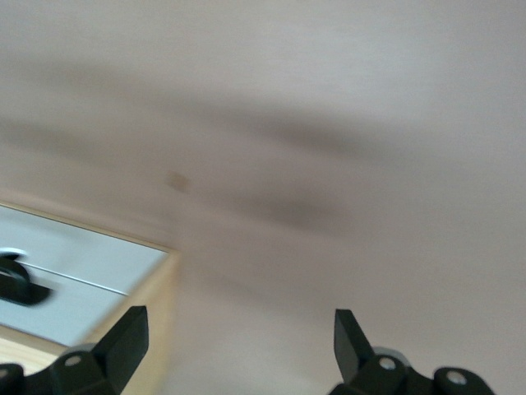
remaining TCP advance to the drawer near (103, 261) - 24.0cm
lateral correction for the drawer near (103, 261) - left
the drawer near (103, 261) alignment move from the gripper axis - left: 19.5cm, down: 4.8cm
